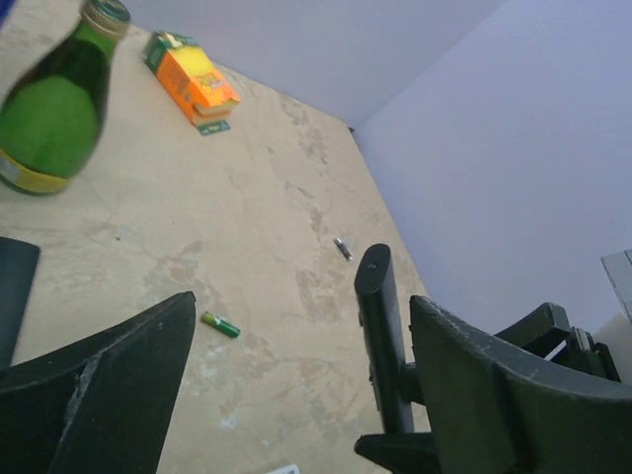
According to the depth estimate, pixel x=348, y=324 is 57.4 cm from the camera.
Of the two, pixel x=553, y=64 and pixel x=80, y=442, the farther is pixel x=553, y=64.
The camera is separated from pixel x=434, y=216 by 86.8 cm.
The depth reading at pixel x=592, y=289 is 67.1 cm.
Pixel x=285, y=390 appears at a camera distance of 43.2 cm.
